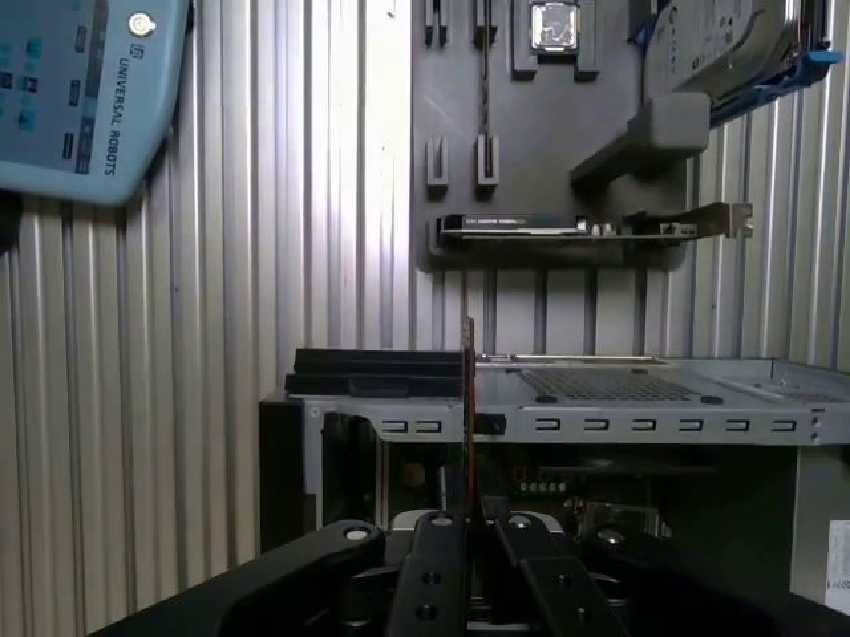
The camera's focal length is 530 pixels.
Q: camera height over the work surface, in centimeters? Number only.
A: 40.0
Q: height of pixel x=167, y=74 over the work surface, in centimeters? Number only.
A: 3.0
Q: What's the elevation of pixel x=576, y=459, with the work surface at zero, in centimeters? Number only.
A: 15.4
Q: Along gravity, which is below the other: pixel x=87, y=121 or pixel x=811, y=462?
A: pixel x=87, y=121
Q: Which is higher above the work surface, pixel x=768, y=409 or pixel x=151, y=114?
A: pixel x=768, y=409
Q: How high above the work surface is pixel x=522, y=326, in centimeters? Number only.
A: 0.0
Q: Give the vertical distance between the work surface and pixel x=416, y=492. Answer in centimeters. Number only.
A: 1.9
